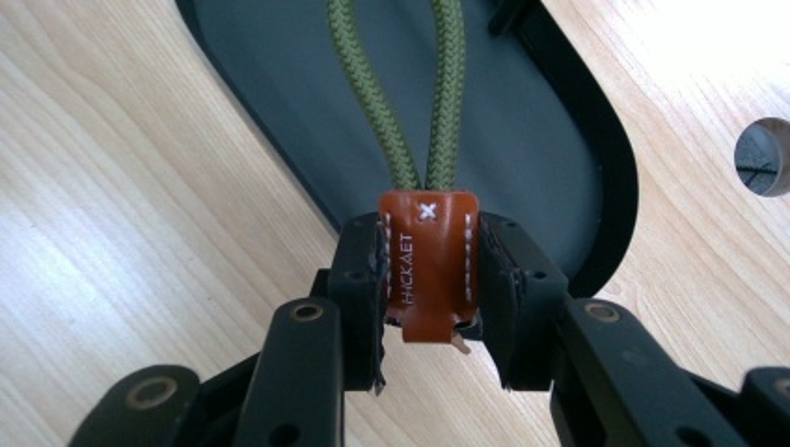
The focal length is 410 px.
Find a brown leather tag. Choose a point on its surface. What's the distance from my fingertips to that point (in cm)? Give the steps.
Where the fingertips would meet: pixel (426, 246), depth: about 11.2 cm
Brown leather tag: pixel (429, 218), depth: about 9.5 cm
Ahead = object depth - fingertip depth = 9.5 - 11.2 = -1.7 cm
Right of the fingertips: about -0.1 cm
Down from the fingertips: about -0.8 cm
Distance = sqrt(ahead^2 + right^2 + down^2) = sqrt((-1.7)^2 + (-0.1)^2 + (-0.8)^2) = 1.9 cm
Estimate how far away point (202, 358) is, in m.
0.225
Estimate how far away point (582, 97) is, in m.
0.223
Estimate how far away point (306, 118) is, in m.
0.227
